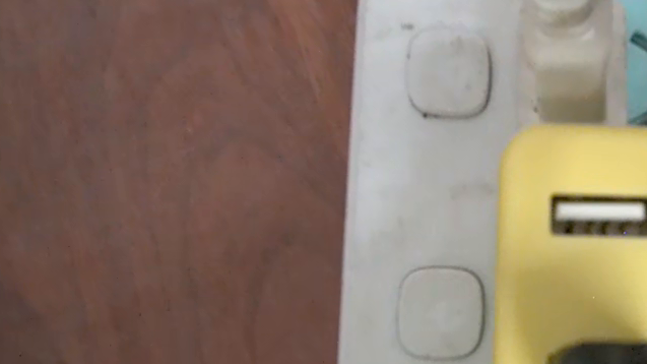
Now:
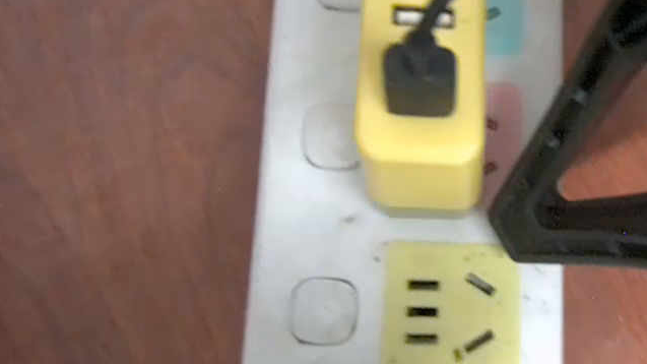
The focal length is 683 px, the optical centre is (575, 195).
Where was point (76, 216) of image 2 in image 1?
[87, 349]
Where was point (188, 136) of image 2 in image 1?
[228, 242]
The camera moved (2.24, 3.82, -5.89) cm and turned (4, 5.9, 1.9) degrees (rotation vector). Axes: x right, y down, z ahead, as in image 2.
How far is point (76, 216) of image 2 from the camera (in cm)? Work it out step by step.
Match in image 1: (87, 349)
Lens distortion: small, but non-square pixels can throw off triangulation
Estimated depth ≈ 18.9 cm
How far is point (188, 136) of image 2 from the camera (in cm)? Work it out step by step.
Match in image 1: (228, 242)
Lens distortion: small
Corrected for the turn = (228, 242) rotated by (-4, -5.9, -1.9) degrees = (134, 308)
Parallax in y = 308 − 136 = 172 px
Pixels from centre = 308 − 195 = 113 px
Depth = (focal length × move down − pixels from centre × move ahead) ÷ parallax = (683 × 3.82 − 113 × (-5.89)) ÷ 172 = (2609.06 − (-665.57)) ÷ 172 = 3274.63 ÷ 172 = 19.0 cm
